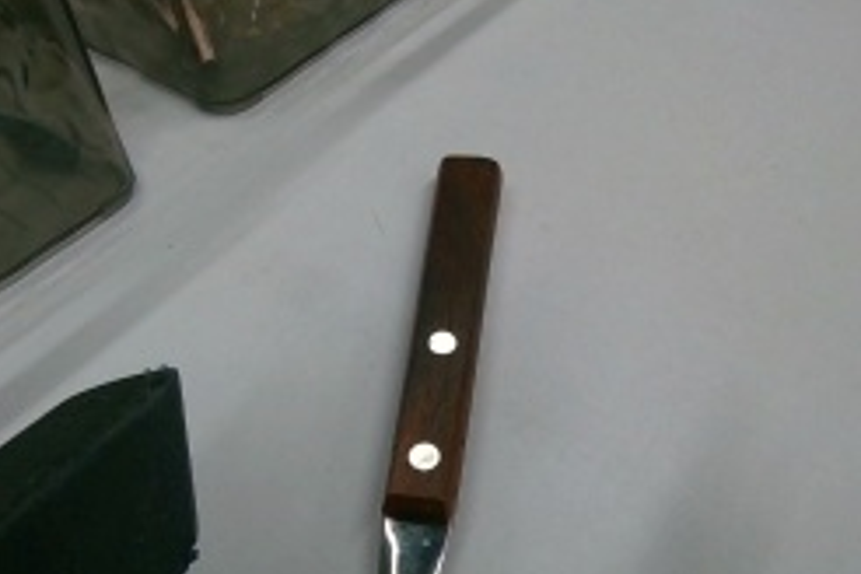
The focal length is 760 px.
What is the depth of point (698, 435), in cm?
16.2
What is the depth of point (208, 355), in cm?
16.7
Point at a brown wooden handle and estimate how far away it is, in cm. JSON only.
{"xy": [425, 470], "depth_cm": 14.2}
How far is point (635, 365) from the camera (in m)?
0.172
